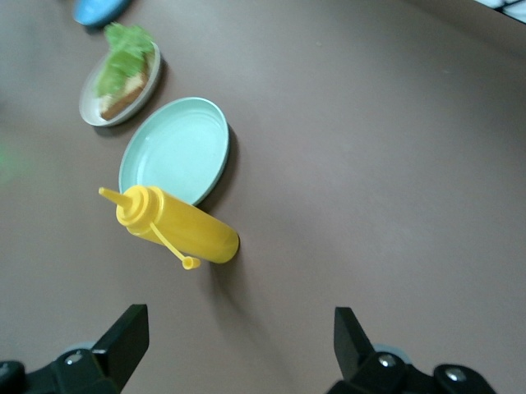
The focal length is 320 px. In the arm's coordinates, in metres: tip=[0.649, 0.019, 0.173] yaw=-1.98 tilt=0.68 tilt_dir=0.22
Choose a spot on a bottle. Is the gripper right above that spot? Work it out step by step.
Bottle: pixel (154, 215)
Spot straight below the gripper: (331, 324)
Gap right in the picture ~ -0.109 m
Gap up in the picture ~ 0.087 m
Picture right, in the arm's axes = (cos(yaw), sin(yaw)) = (cos(-1.98), sin(-1.98)) = (-0.398, -0.917)
Picture up, in the arm's axes = (-sin(yaw), cos(yaw)) = (0.917, -0.398)
Move = gap right * picture right + gap up * picture up = -0.109 * (-0.398, -0.917) + 0.087 * (0.917, -0.398) = (0.123, 0.065) m
Target = tip + move = (0.649, 0.019) + (0.123, 0.065) = (0.772, 0.084) m
Distance to move = sqrt(0.123**2 + 0.065**2) = 0.139 m
Lined up (within 0.02 m)? 0.139 >= 0.02, so no
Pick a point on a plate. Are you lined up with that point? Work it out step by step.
Plate: pixel (176, 153)
Spot straight below the gripper: (331, 324)
Gap right in the picture ~ -0.213 m
Gap up in the picture ~ 0.251 m
Picture right, in the arm's axes = (cos(yaw), sin(yaw)) = (cos(-1.98), sin(-1.98)) = (-0.398, -0.917)
Picture up, in the arm's axes = (-sin(yaw), cos(yaw)) = (0.917, -0.398)
Move = gap right * picture right + gap up * picture up = -0.213 * (-0.398, -0.917) + 0.251 * (0.917, -0.398) = (0.315, 0.095) m
Target = tip + move = (0.649, 0.019) + (0.315, 0.095) = (0.964, 0.114) m
Distance to move = sqrt(0.315**2 + 0.095**2) = 0.329 m
Lined up (within 0.02 m)? 0.329 >= 0.02, so no
